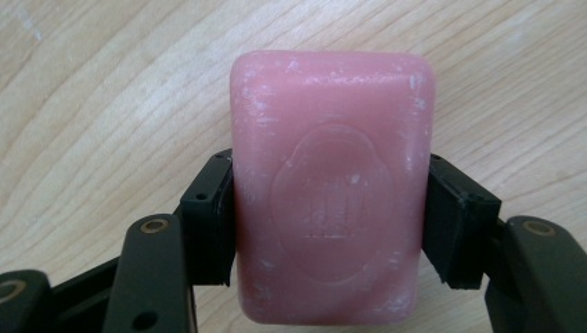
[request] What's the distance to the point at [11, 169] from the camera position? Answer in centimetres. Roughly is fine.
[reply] 12 centimetres
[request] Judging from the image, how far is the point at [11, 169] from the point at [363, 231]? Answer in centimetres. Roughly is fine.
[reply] 14 centimetres
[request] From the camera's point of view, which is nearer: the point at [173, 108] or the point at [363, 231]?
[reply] the point at [363, 231]
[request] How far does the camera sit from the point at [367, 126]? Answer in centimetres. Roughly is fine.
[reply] 7 centimetres
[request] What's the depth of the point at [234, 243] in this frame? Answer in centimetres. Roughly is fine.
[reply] 8 centimetres
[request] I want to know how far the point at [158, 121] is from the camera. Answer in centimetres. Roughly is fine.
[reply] 11 centimetres
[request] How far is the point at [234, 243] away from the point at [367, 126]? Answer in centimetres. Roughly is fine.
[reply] 5 centimetres
